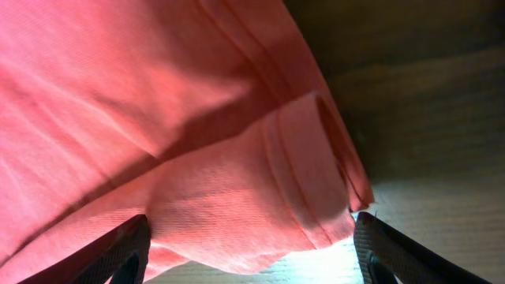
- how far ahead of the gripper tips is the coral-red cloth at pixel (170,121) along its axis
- 3.2 cm
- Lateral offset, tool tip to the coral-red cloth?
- Left: 3.4 cm
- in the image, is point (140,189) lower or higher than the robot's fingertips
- Higher
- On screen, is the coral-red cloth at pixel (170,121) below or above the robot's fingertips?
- Above
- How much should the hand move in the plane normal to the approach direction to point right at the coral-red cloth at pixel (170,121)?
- Left: 3.4 cm, then up: 3.2 cm
